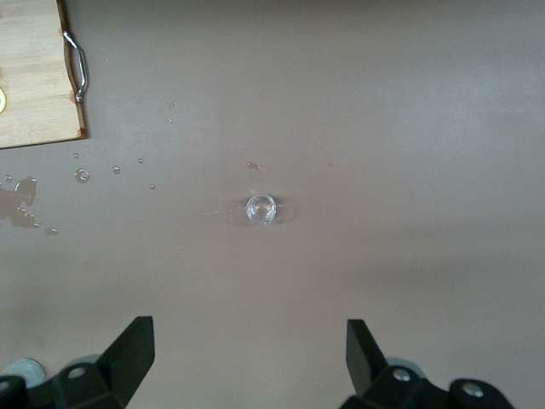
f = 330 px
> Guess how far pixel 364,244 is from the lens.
604 mm
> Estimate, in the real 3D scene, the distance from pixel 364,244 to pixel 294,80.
317 mm
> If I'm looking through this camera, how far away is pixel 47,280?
624 mm
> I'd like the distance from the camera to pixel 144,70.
568 mm
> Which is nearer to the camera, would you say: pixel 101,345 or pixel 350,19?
Pixel 350,19
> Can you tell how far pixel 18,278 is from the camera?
624 mm
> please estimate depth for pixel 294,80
566 mm
